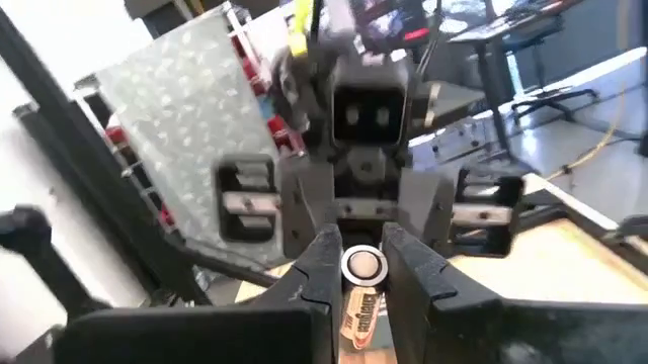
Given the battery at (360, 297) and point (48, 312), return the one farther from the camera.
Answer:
point (48, 312)
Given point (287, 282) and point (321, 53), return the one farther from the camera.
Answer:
point (321, 53)
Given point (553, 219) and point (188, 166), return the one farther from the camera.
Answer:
point (188, 166)
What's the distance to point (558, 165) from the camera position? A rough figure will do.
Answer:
2.2 metres
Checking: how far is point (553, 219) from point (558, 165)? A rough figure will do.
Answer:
2.0 metres
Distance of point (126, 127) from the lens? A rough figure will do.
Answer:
2.2 metres
